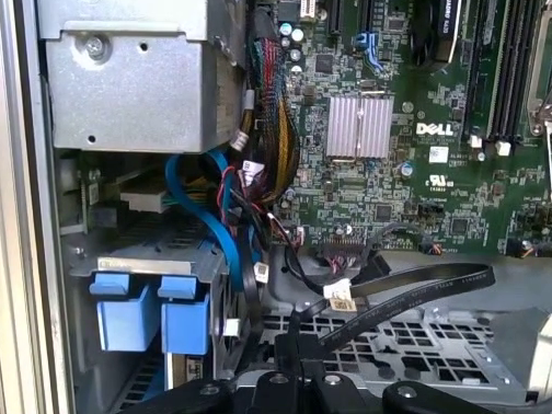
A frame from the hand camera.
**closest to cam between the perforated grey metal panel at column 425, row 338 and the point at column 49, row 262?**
the point at column 49, row 262

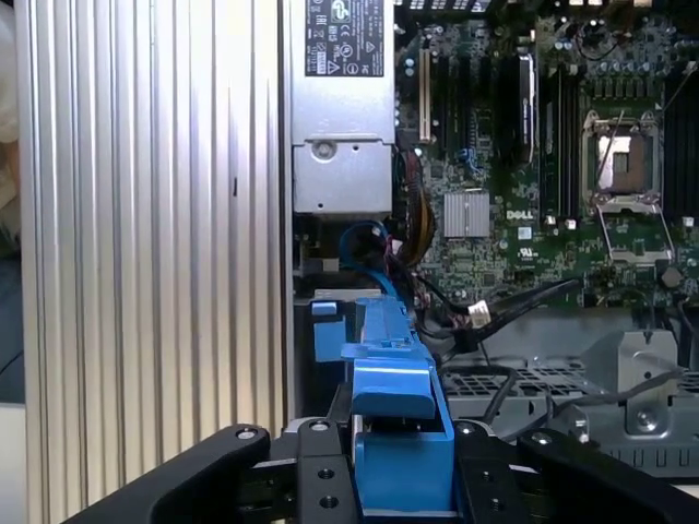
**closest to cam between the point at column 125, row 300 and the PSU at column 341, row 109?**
the PSU at column 341, row 109

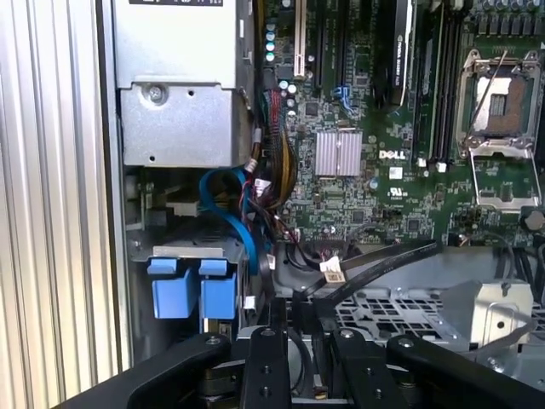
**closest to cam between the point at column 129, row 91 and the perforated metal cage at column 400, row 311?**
the point at column 129, row 91

